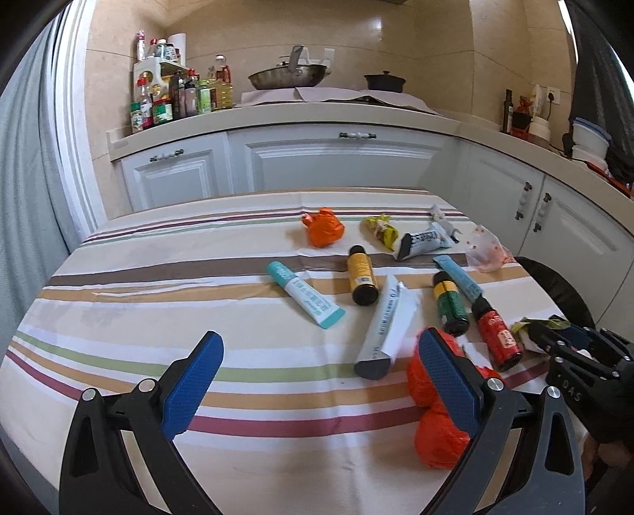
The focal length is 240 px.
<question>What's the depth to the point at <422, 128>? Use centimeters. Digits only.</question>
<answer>67.3</answer>
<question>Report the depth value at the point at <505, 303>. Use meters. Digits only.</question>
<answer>0.206</answer>
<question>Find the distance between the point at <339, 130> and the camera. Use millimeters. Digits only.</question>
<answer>658</answer>
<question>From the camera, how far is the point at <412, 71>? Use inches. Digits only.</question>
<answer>38.1</answer>
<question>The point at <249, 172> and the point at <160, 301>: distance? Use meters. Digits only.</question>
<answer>0.588</answer>
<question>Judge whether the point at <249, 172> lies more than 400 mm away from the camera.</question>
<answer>Yes.</answer>
